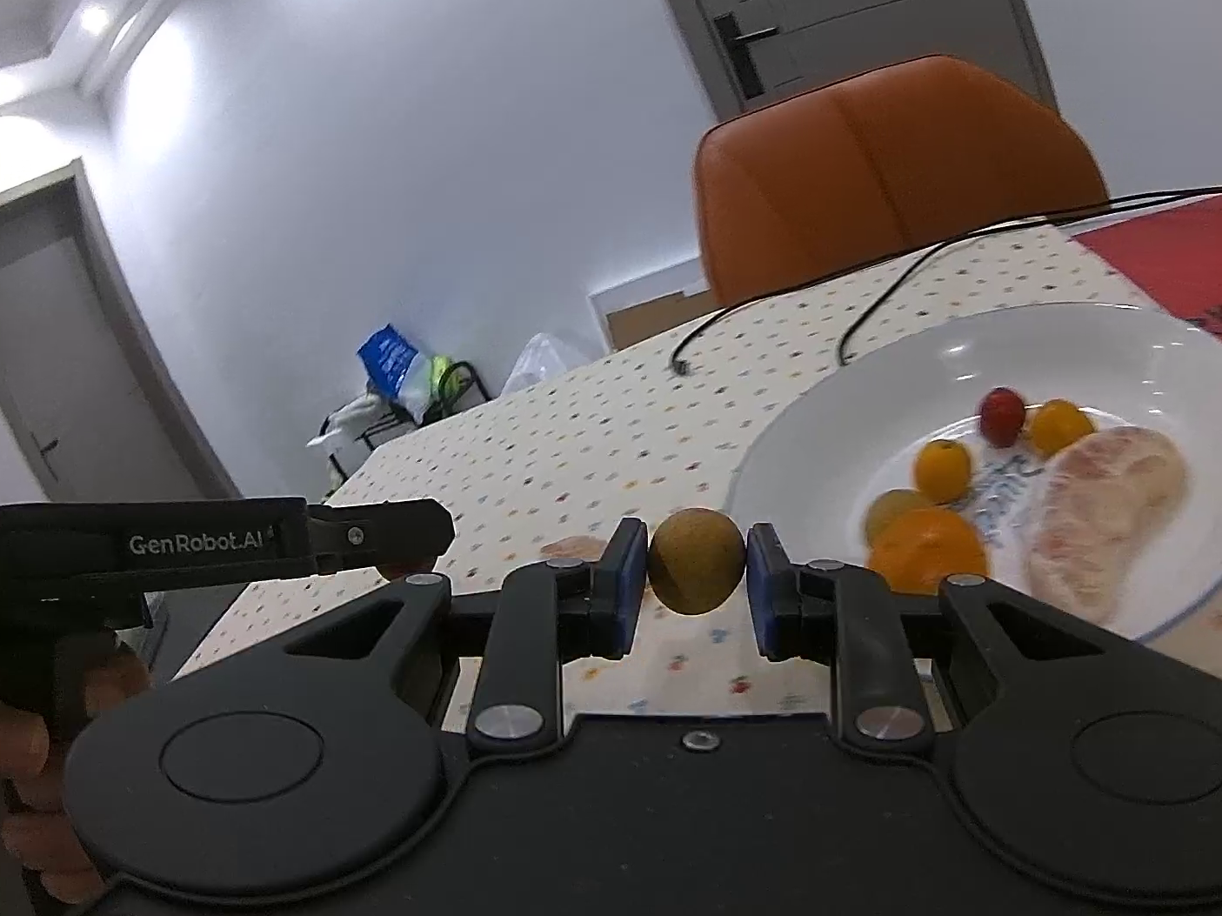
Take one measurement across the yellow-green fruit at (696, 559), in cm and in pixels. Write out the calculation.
True size ≈ 2.1 cm
Edges: (696, 509), (696, 613)
Size in pixels = 613 − 509 = 104 px
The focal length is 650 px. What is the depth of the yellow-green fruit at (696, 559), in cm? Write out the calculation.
Depth = focal length × true size ÷ size in pixels = 650 × 2.1 ÷ 104 = 13.1 cm
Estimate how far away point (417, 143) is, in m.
1.656
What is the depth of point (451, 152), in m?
1.658
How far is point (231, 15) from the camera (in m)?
1.499
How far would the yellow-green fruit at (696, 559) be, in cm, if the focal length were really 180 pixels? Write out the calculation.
Depth = focal length × true size ÷ size in pixels = 180 × 2.1 ÷ 104 = 3.6 cm
